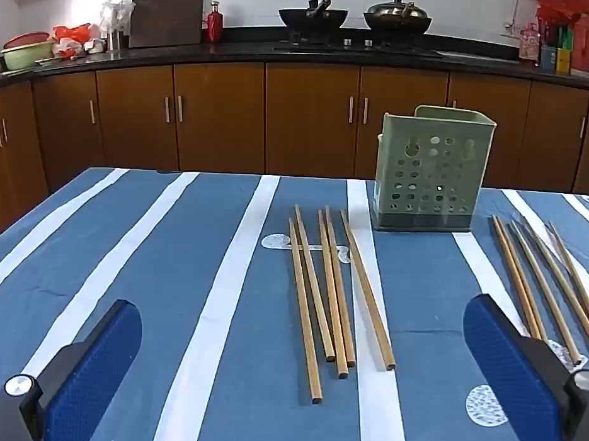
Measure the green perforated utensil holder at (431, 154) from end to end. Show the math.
True span ≈ 15.6 cm
Edge pixels: (429, 230), (439, 107)
Span in pixels = √((439 − 429)² + (230 − 107)²) = 123 px
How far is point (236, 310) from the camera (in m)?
0.33
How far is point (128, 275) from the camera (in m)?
0.36
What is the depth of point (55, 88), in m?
1.51
